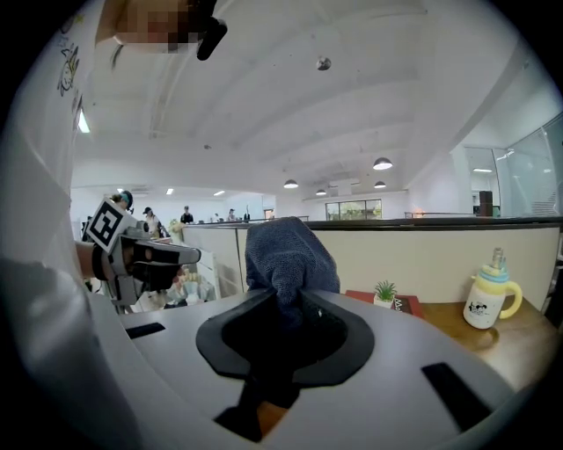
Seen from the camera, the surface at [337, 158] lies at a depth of 14.4 feet.
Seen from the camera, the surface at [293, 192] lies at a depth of 19.7 feet.
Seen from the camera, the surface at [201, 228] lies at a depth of 4.3 feet.
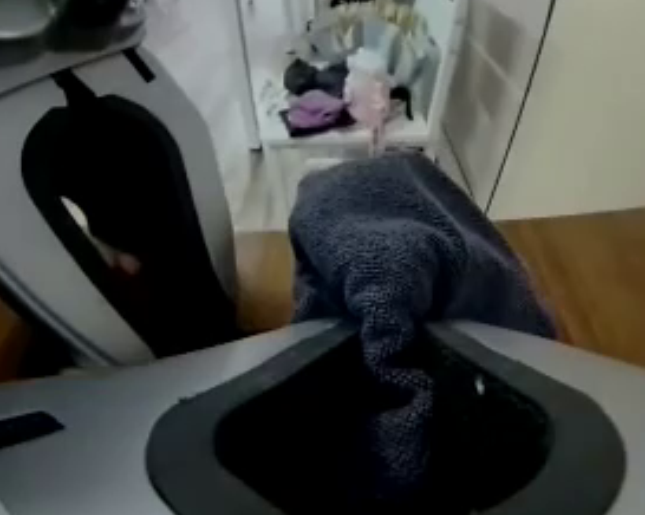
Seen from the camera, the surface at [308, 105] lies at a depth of 2.5 feet.
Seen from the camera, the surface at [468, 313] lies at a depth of 0.4 feet.
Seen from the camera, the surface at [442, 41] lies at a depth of 2.0 feet.
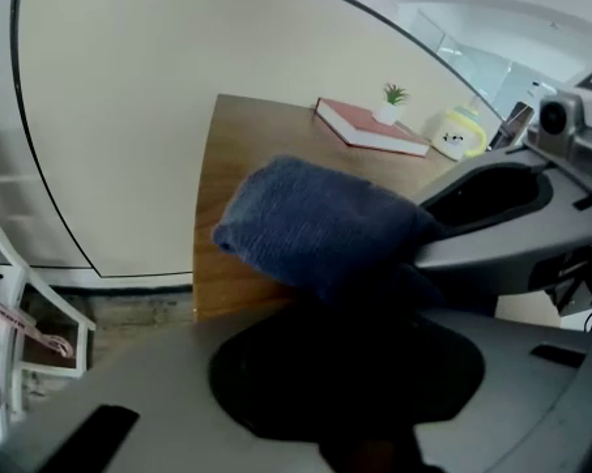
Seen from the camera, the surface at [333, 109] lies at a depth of 1.1 feet.
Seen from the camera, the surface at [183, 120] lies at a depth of 1.2 feet.
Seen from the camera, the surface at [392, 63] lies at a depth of 1.1 feet.
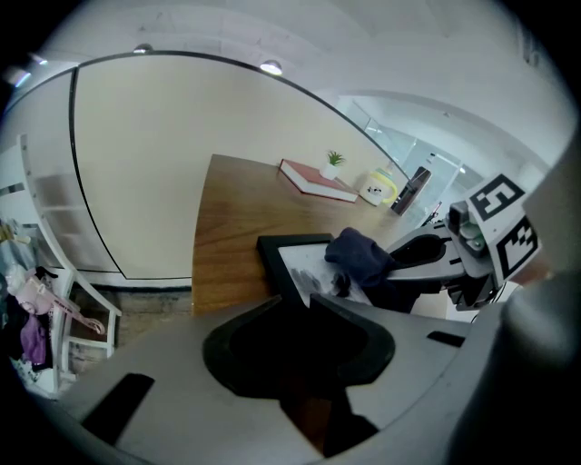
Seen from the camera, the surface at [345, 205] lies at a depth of 1.3 feet.
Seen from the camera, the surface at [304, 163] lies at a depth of 1.6 feet.
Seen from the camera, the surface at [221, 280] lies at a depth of 0.4 feet.
